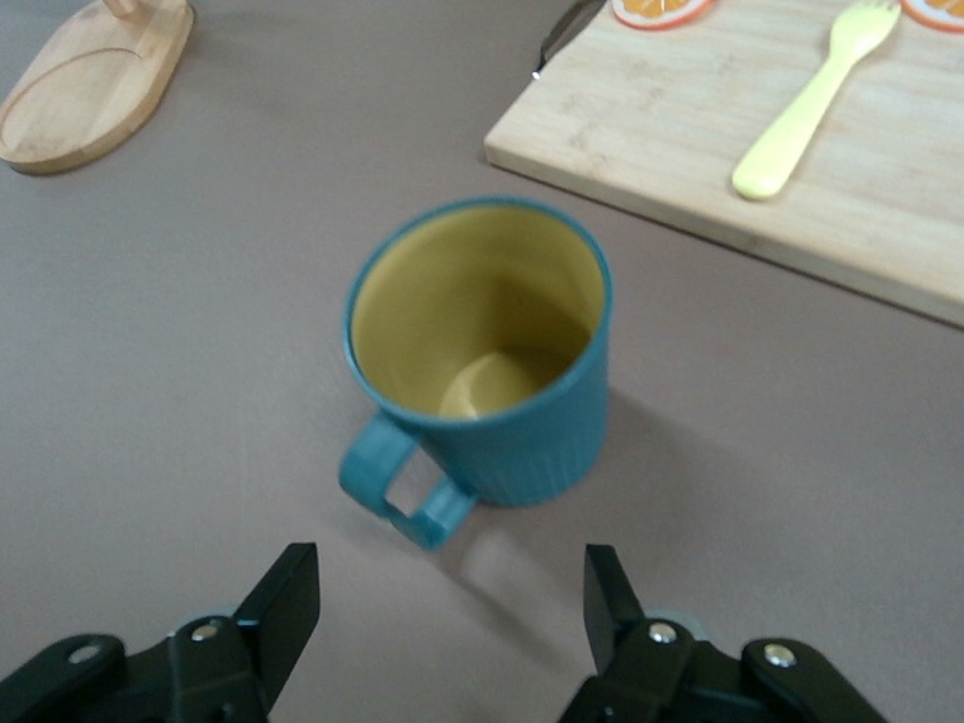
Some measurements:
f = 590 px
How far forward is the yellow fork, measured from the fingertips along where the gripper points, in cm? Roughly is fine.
14 centimetres ahead.
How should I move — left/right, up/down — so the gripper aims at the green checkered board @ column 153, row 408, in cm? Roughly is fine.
This image doesn't seem to have a green checkered board in it.
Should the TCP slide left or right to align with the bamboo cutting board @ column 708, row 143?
It's right for the bamboo cutting board @ column 708, row 143.
